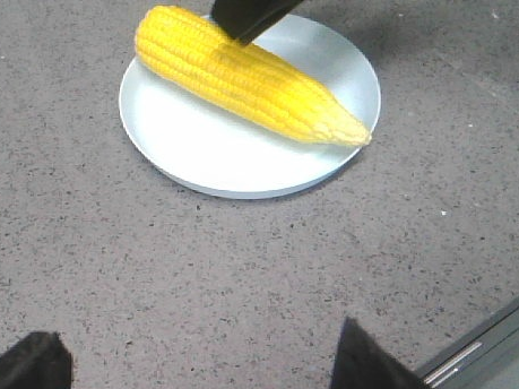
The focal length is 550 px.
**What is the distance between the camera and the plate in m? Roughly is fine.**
0.38 metres

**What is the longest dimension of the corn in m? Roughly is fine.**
0.18 metres

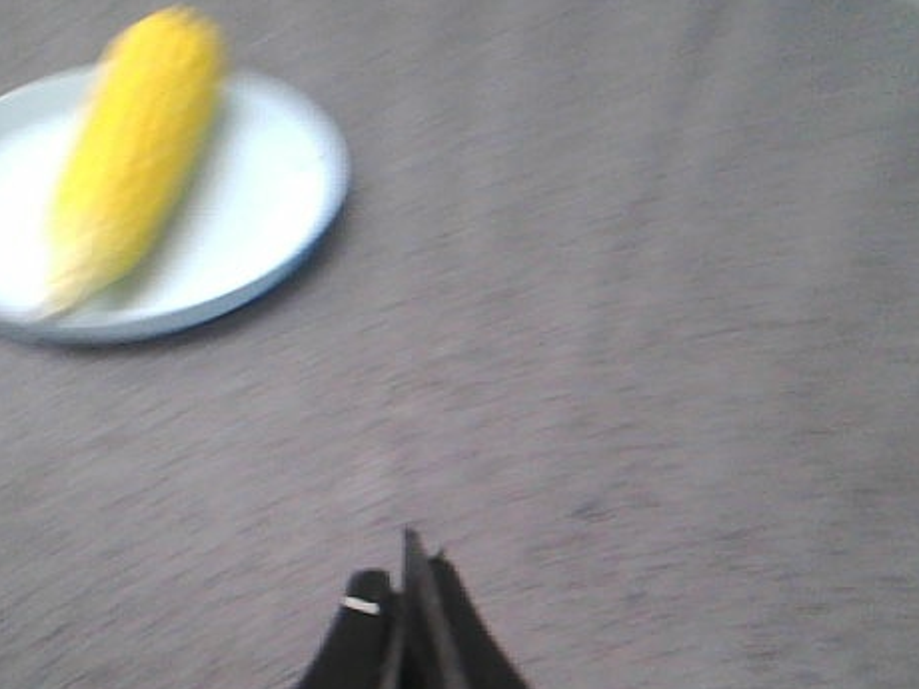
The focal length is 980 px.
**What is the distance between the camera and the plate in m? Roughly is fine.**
0.46 metres

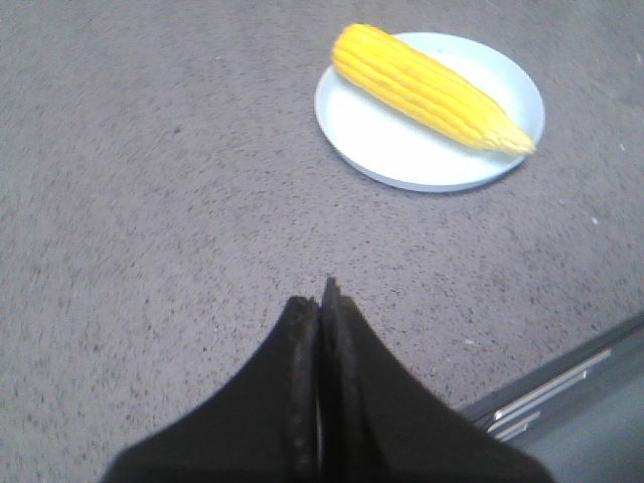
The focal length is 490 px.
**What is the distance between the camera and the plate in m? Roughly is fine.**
0.40 metres

